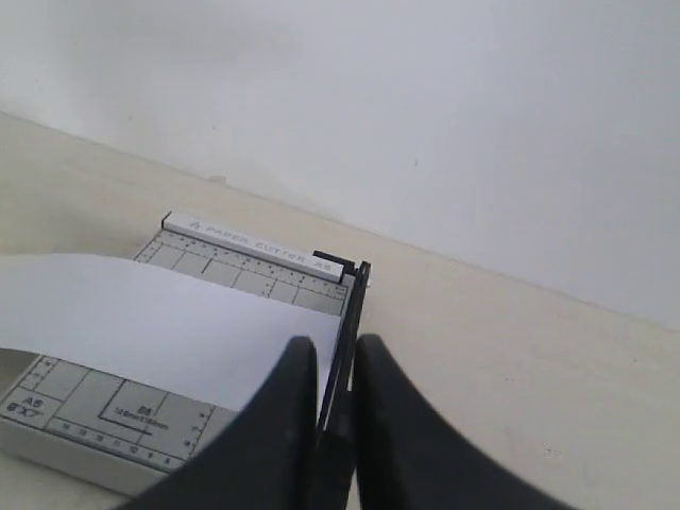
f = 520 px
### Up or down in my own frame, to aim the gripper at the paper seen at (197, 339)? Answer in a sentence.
For pointing at the paper seen at (197, 339), the required vertical shift in the gripper's own frame is down.

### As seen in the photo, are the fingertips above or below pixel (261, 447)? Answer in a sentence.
In the photo, the fingertips are above pixel (261, 447).

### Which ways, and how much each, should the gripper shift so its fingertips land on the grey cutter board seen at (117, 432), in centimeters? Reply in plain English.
Should be 12.2 centimetres to the left, 13.8 centimetres down and 14.0 centimetres forward.

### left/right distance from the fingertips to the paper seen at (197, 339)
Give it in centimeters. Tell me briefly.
About 9.5 centimetres to the left.

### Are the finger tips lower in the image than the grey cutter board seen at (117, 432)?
No.

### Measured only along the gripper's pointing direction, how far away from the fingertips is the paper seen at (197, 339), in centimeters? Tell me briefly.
21.8 centimetres forward.

